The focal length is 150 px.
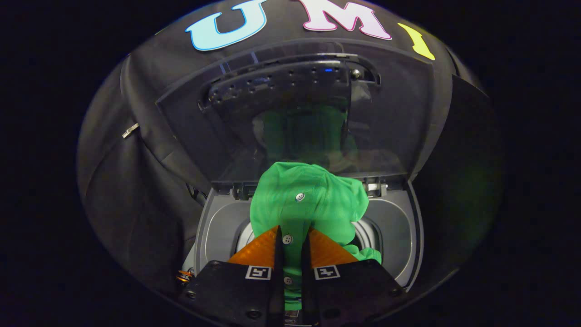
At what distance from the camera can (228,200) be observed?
0.29 m

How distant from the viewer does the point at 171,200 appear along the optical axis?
0.67 m

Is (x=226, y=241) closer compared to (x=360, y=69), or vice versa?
(x=360, y=69)

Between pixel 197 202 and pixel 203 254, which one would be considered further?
pixel 197 202

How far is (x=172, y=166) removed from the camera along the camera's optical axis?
628 millimetres

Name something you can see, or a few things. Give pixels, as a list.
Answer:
- lid (290,109)
- washing machine (399,218)
- green shirt (308,200)

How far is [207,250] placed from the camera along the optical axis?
206 millimetres

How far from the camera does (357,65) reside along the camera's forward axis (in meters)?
0.10

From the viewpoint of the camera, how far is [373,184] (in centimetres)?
19.0

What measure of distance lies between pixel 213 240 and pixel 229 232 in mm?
46

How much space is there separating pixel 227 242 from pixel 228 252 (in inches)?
1.00

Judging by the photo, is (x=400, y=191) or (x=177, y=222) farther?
(x=177, y=222)

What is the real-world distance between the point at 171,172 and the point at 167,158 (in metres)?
0.11

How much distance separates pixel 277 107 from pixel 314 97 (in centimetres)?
4.0

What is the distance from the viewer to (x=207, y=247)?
0.21 meters

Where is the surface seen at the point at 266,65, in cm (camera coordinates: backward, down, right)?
(-10.3, -11.1, -2.6)

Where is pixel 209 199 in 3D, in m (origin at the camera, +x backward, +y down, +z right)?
(-0.282, 0.075, -0.185)

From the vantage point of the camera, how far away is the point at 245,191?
268 mm
